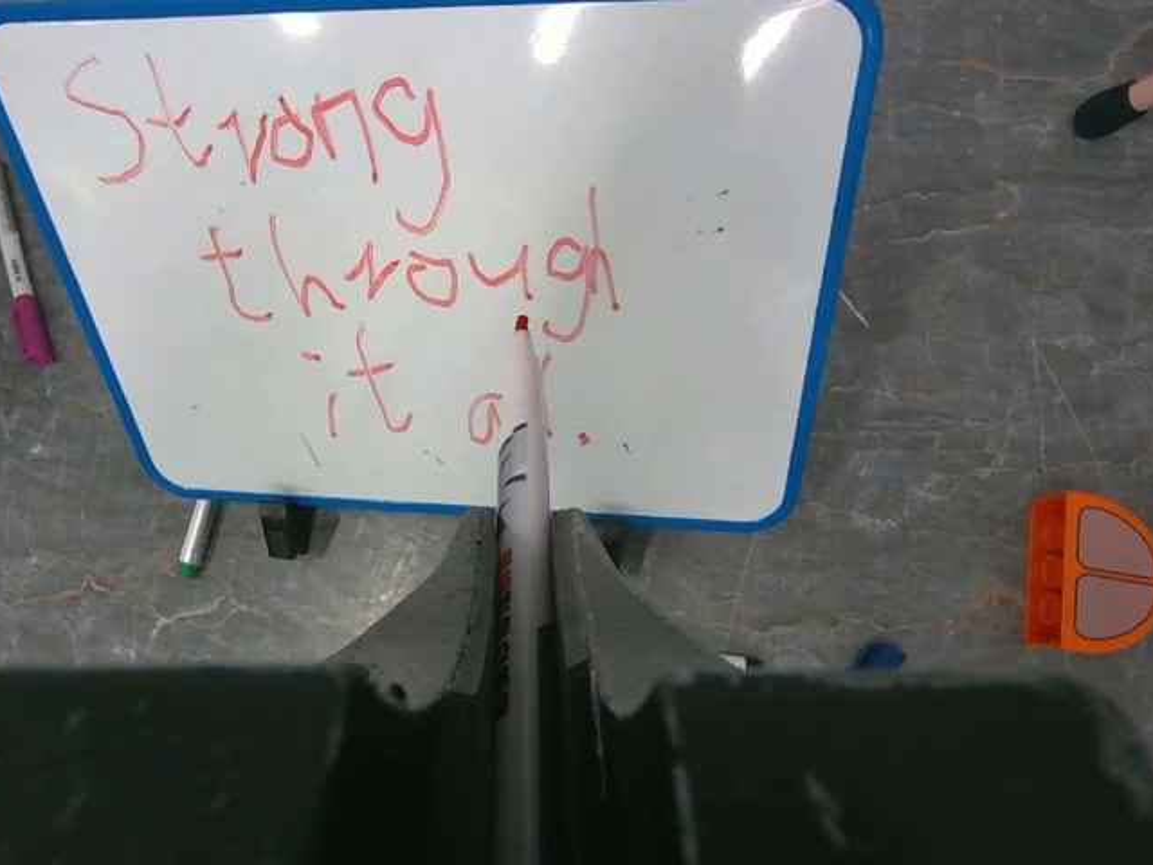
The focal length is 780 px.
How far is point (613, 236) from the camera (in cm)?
26.9
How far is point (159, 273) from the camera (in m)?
0.303
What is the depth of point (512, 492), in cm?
13.8
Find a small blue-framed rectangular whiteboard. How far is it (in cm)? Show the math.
Position in the image: (337, 181)
Opposite edges: (58, 264), (840, 264)
Apparent span = 840 - 58 = 782 px
Actual span ≈ 29.7 cm
Distance from the camera = focal length * actual span / apparent span = 780 * 29.7 / 782 = 29.6 cm
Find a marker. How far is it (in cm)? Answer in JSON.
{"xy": [29, 328], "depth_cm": 42.0}
